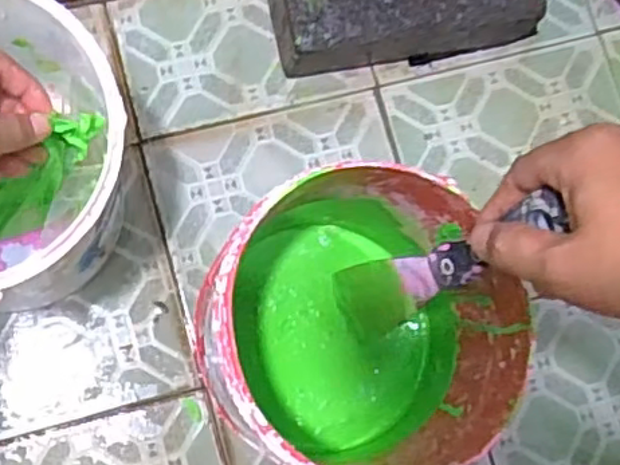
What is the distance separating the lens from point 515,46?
2.283 ft

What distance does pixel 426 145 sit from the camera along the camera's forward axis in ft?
2.194

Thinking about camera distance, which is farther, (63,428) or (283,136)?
(283,136)

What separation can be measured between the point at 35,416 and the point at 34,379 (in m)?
0.028

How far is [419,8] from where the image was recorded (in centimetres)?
62.0

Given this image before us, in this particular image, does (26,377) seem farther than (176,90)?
No

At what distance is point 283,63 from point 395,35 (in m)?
0.091

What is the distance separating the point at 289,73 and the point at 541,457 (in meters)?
0.373

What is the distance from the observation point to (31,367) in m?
0.566

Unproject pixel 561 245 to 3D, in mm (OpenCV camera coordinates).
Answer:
(95, 6, 303)

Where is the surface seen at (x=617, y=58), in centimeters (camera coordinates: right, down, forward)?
(27.1, -15.4, 72.2)

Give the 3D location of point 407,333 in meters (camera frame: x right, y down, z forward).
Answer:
(0.073, 0.077, 0.592)

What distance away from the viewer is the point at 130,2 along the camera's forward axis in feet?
2.082

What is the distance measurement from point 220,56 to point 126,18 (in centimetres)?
8.4

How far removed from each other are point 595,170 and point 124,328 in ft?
1.284

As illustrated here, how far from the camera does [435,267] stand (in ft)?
1.357

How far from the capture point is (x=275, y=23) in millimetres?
638

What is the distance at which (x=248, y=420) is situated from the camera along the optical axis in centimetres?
40.0

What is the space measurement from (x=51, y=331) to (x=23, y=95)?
207mm

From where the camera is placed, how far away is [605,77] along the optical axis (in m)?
0.717

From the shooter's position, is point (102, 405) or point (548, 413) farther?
point (548, 413)
